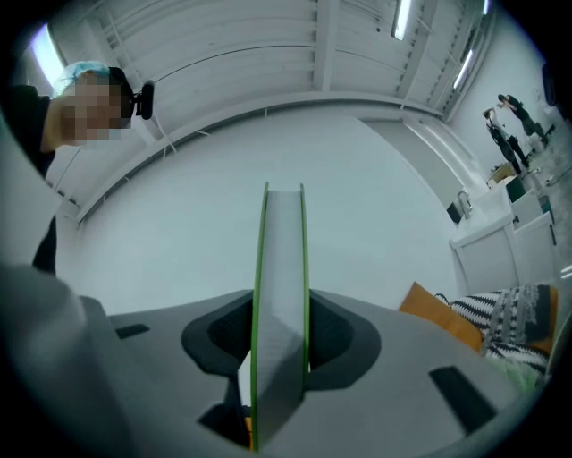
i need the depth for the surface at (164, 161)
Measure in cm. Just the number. 104.4
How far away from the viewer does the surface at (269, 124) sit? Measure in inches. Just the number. 45.7
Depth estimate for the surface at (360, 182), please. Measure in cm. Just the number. 82.1
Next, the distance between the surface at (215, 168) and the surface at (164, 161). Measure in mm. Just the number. 761
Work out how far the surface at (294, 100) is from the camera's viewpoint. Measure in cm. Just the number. 116.9
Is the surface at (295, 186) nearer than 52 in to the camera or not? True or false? true
